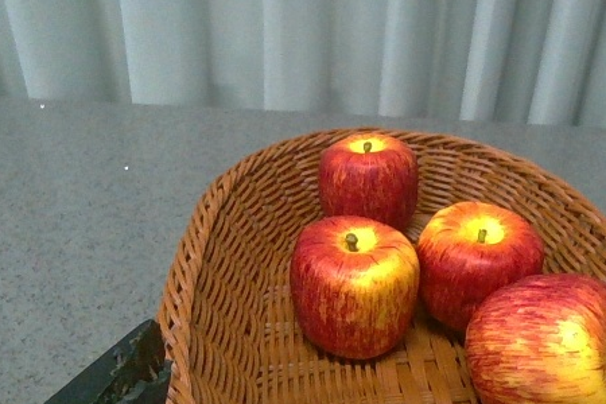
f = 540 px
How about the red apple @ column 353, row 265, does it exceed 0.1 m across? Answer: no
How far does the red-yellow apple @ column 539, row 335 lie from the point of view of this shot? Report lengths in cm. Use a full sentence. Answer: Measured from the camera, the red-yellow apple @ column 539, row 335 is 21.7 cm away.
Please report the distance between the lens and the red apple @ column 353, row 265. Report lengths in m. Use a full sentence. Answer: In camera coordinates, the red apple @ column 353, row 265 has a depth of 0.262 m.
